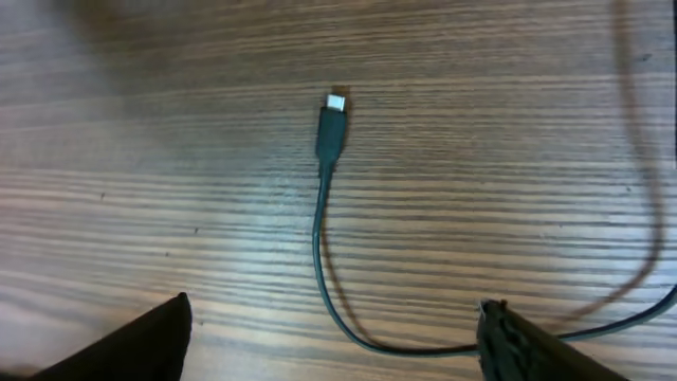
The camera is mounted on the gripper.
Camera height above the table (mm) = 152
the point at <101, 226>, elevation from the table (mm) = 0
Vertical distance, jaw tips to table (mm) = 84
